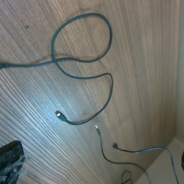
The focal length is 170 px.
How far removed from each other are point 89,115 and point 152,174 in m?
0.73

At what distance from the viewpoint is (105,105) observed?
1.571ft

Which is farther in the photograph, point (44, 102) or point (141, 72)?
point (141, 72)

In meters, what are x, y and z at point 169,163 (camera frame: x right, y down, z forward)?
(0.465, 0.426, 0.947)

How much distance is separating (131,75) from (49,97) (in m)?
0.26

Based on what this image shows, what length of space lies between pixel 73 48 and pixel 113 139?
1.213 ft

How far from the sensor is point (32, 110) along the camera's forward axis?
349mm

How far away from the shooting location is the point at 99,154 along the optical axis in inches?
22.40

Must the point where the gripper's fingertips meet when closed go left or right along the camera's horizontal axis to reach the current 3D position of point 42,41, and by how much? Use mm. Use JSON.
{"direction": "left", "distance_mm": 94}

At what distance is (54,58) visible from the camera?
0.33 meters

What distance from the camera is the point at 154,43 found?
1.619ft

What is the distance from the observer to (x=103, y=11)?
0.35 meters

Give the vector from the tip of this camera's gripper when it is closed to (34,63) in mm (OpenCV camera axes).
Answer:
(-111, -87, 217)

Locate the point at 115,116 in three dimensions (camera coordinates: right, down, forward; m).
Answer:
(0.078, 0.078, 0.532)

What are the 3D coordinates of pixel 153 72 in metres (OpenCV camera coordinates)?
(0.213, -0.066, 0.556)

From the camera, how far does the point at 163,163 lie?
0.96 m

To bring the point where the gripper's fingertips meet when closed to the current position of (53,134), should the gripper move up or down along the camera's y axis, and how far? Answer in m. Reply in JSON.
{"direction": "down", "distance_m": 0.070}

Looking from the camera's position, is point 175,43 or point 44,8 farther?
point 175,43

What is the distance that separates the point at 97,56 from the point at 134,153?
540mm

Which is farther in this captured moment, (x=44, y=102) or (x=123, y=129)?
(x=123, y=129)

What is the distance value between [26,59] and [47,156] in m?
0.26

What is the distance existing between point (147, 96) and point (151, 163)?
1.802 ft

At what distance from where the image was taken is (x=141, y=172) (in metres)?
0.91

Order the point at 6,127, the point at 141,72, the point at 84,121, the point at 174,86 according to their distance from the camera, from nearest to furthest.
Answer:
the point at 6,127 < the point at 84,121 < the point at 141,72 < the point at 174,86

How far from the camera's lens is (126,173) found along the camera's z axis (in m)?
0.78

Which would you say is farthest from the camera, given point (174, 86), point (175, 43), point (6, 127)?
point (174, 86)

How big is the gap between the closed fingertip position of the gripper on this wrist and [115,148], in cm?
55.8
